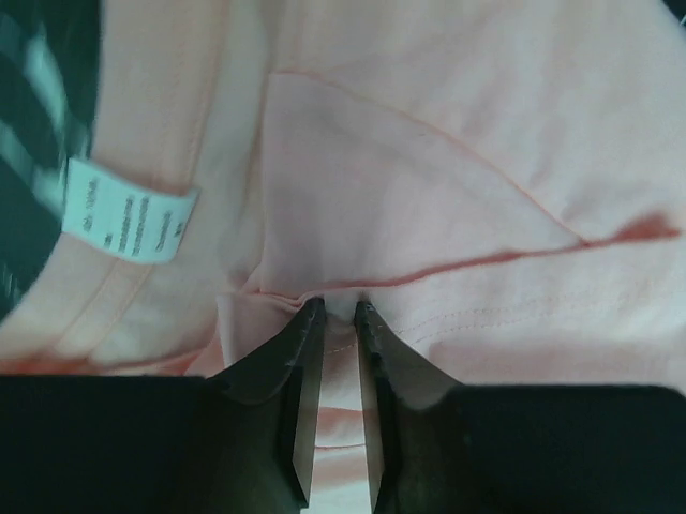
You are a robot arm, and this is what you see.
Is the surface at (556, 235) or the surface at (466, 57) the nearer one? -> the surface at (466, 57)
Could you work out the distance between the surface at (466, 57) and the surface at (556, 235)? (Unit: inches) -> 3.1 inches
How far is the surface at (606, 243) to the surface at (456, 100)? (Unit: inches) -> 3.5 inches
